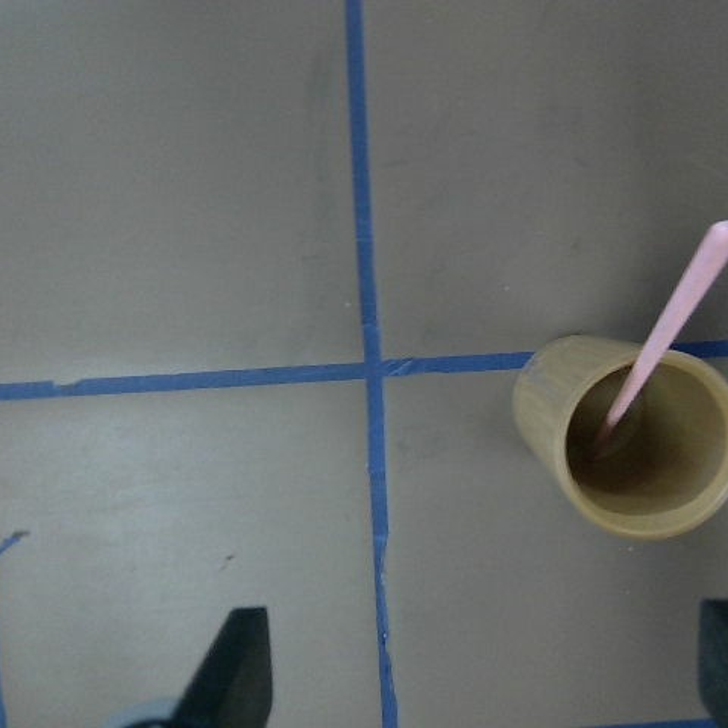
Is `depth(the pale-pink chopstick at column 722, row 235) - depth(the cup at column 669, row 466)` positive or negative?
negative
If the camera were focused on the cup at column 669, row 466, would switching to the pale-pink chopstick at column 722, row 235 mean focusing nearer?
yes
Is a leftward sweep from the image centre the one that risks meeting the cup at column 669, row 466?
no
